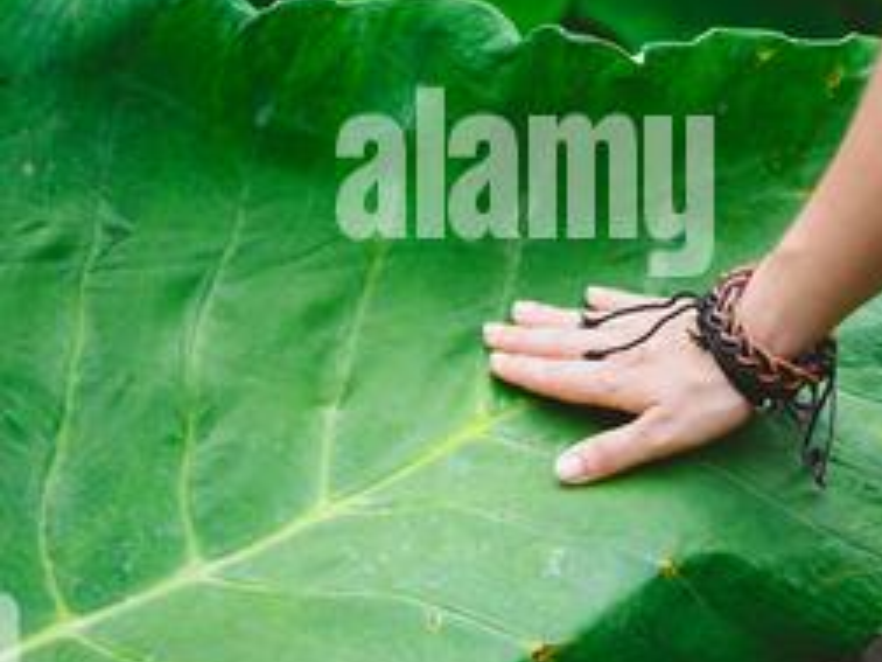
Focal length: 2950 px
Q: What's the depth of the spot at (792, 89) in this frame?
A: about 1.75 m
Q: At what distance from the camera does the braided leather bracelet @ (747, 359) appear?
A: about 1.68 m
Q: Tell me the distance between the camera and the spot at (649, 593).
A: about 1.66 m
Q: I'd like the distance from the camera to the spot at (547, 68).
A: about 1.75 m
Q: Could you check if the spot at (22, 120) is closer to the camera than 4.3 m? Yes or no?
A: yes
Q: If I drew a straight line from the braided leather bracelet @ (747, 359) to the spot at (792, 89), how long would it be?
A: about 0.17 m
